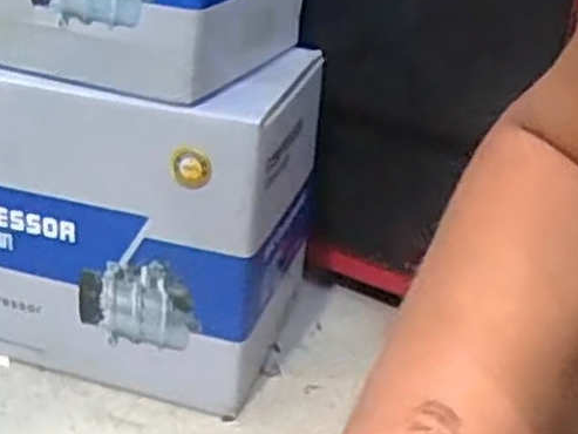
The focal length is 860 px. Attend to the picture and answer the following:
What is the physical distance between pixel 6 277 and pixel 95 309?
0.071m

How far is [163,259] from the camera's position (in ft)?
1.884

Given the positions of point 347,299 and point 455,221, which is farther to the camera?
point 347,299

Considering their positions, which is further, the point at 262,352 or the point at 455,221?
the point at 262,352

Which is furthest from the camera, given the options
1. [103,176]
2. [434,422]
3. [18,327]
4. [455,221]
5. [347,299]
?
[347,299]

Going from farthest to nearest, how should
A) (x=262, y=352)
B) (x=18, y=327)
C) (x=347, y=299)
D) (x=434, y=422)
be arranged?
(x=347, y=299) > (x=262, y=352) > (x=18, y=327) > (x=434, y=422)

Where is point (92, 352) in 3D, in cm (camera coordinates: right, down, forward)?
(-14.1, 9.6, 61.8)

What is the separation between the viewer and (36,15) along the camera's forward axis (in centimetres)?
53.8

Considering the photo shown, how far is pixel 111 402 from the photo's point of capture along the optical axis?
0.614 metres

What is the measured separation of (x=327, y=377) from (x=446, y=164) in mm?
186

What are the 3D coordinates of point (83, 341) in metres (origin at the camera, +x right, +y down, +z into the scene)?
(-0.147, 0.089, 0.617)

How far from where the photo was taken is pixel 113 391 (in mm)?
622

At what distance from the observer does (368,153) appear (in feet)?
2.253

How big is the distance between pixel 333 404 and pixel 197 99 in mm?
243

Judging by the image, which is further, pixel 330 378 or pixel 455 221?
pixel 330 378

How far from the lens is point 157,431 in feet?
1.942

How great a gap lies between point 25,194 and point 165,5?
0.559 feet

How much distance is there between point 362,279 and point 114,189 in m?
0.272

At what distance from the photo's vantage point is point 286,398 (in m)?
0.638

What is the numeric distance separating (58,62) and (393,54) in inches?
9.61

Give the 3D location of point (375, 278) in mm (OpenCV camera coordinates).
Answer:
(72, 51, 749)

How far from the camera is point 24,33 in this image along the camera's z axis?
0.544 meters

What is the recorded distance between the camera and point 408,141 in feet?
2.217
